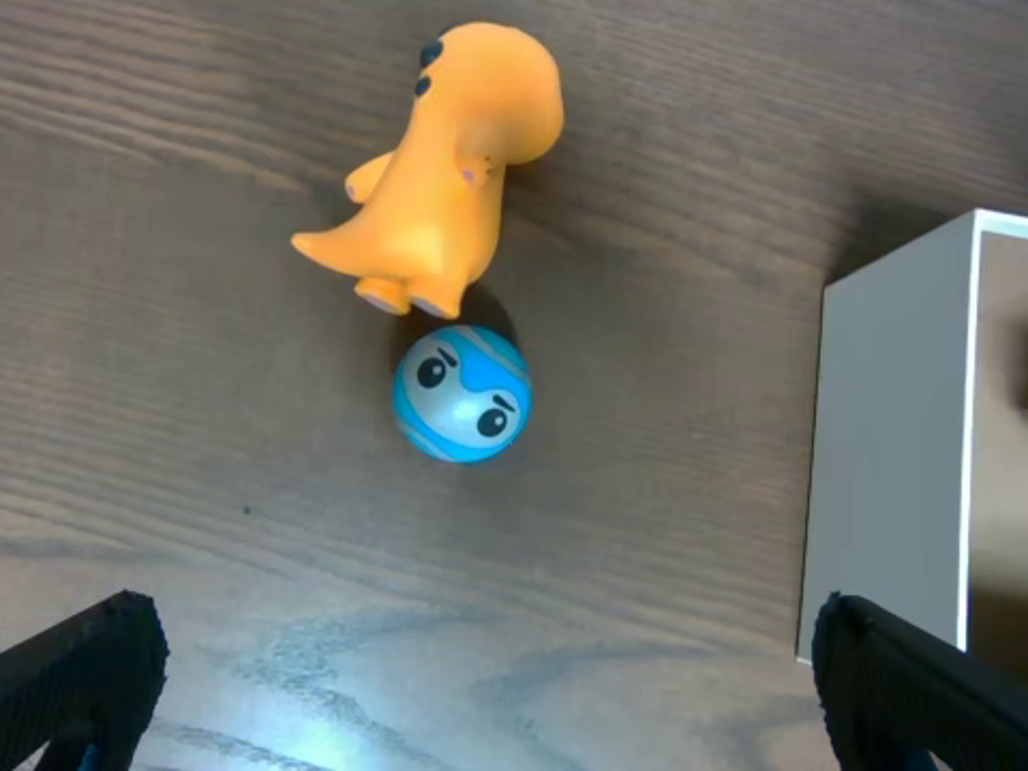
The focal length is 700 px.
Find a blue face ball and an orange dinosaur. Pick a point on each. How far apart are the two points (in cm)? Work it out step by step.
Blue face ball: at (465, 397), depth ≈ 27.1 cm
Orange dinosaur: at (433, 174), depth ≈ 28.4 cm
Difference in the image plane ≈ 9.2 cm
Depth difference = 28.4 - 27.1 = 1.3 cm
Total distance = √(difference in the image plane² + depth difference²) = √(9.2² + 1.3²) = 9.3 cm
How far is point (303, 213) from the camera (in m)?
0.34
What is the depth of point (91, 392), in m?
0.32
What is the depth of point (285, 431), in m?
0.32
